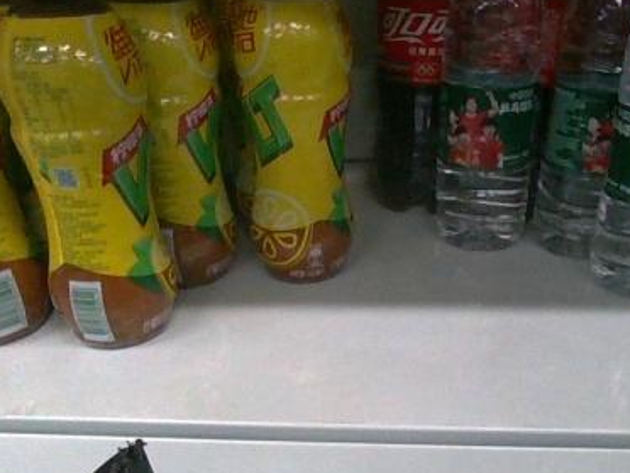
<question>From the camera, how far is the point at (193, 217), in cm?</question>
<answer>Its depth is about 42.3 centimetres.</answer>
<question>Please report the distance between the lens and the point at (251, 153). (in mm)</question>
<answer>Roughly 433 millimetres.</answer>
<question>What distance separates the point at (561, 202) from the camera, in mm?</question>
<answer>456 millimetres, roughly.</answer>
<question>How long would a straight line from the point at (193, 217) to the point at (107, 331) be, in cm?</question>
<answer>Looks like 9.0 centimetres.</answer>
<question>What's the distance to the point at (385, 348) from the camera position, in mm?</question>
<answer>Estimated at 374 millimetres.</answer>
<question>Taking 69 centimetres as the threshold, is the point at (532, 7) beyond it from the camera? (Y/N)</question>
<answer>N</answer>
